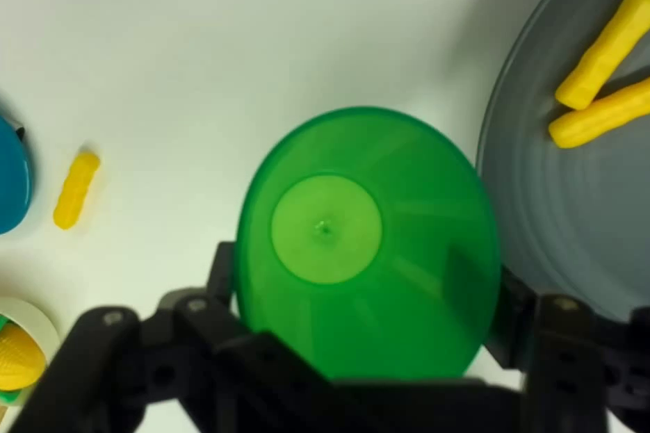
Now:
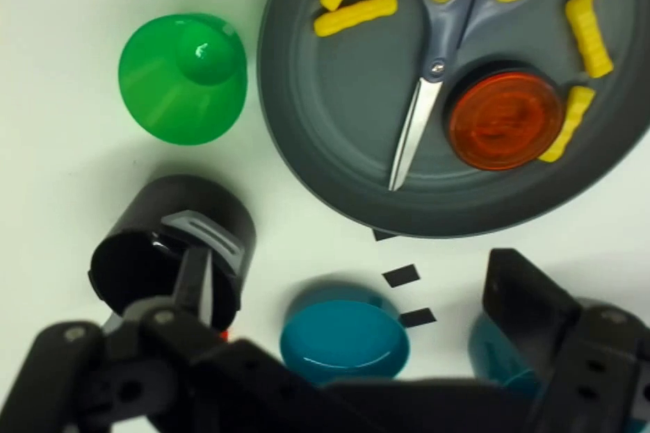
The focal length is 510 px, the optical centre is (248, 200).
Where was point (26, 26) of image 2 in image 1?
[145, 195]
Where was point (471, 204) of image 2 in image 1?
out of view
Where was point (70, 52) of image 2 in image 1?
[200, 217]
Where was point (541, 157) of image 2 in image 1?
out of view
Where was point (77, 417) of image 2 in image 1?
on the gripper
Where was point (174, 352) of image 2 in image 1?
on the gripper
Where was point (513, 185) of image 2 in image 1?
out of view
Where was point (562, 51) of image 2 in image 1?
out of view
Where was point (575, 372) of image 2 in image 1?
on the gripper
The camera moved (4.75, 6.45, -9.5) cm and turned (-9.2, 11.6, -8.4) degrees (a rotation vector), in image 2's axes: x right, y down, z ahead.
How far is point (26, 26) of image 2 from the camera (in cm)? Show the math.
Match in image 1: (145, 195)
Lens distortion: small
With the camera's turn undone = (145, 195) rotated by (9.2, -11.6, 8.4) degrees = (37, 85)
Shift in y = 85 − 26 = 59 px
Pixels from centre = 85 − 200 = -115 px
Depth = (focal length × move down − pixels from centre × move ahead) / shift = (510 × 6.45 − (-115) × (-9.5)) / 59 = (3289.5 − 1092.5) / 59 = 2197 / 59 = 37.2 cm
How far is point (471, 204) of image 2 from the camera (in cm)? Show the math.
Match in image 1: out of view, so can't triangulate
Depth ≈ 38.2 cm
